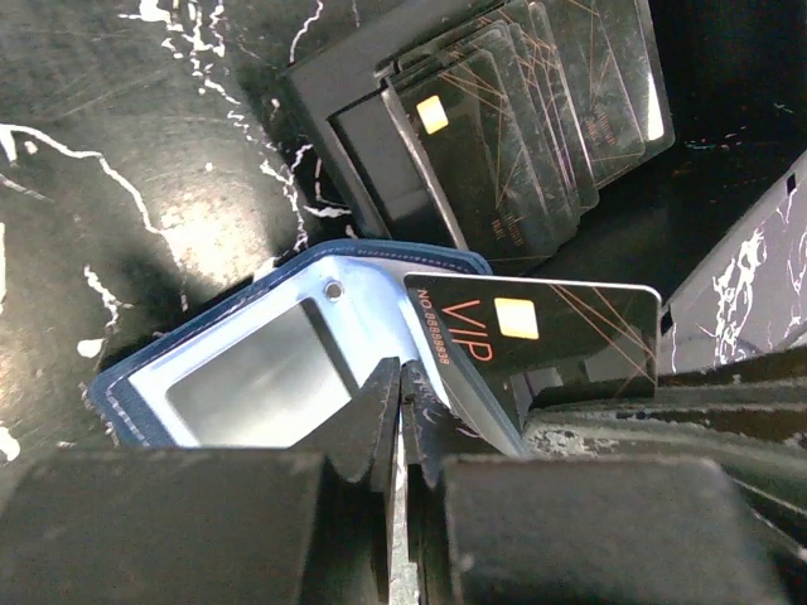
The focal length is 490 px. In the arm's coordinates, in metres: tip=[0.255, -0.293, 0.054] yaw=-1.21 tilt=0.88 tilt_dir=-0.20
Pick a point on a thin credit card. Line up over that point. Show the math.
Thin credit card: pixel (545, 340)
Spot straight below the gripper: (357, 351)
Gap right in the picture ~ 0.006 m
Gap up in the picture ~ 0.018 m
Picture right, in the arm's axes = (cos(yaw), sin(yaw)) = (cos(-1.21), sin(-1.21)) = (0.353, -0.936)
Picture up, in the arm's axes = (-sin(yaw), cos(yaw)) = (0.936, 0.353)
Move = gap right * picture right + gap up * picture up = 0.006 * (0.353, -0.936) + 0.018 * (0.936, 0.353) = (0.019, 0.001) m
New position = tip + move = (0.255, -0.293) + (0.019, 0.001) = (0.274, -0.292) m
Length of the move = sqrt(0.019**2 + 0.001**2) = 0.019 m
Lined up to begin with (within 0.02 m)? 0.019 < 0.02, so yes
